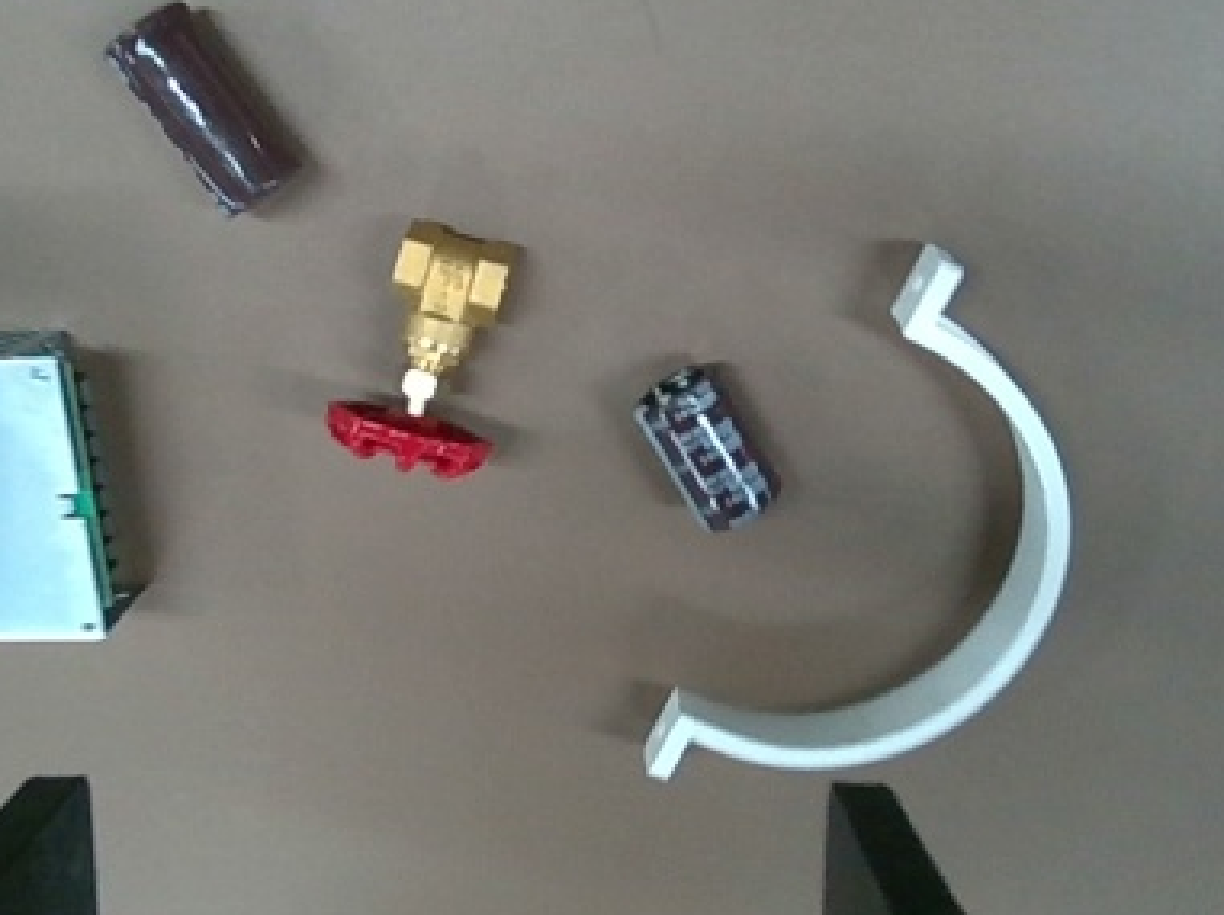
Horizontally in the image, the small printed electrolytic capacitor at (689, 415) is, relative to the brass valve, to the right.
The way the small printed electrolytic capacitor must go, vertically in the frame, to land at the brass valve is up.
